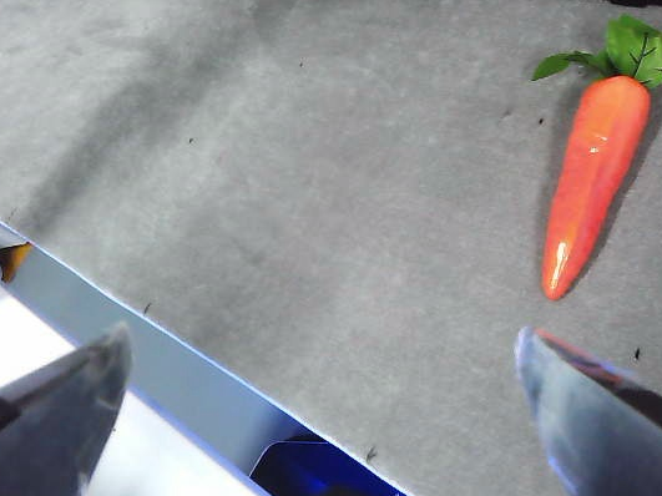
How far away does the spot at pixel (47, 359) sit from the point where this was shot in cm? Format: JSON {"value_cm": 47.3}
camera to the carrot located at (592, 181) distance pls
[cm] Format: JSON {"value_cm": 32.8}
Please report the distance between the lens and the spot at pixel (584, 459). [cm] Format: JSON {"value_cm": 10.8}
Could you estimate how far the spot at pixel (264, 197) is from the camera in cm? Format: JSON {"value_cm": 45.2}
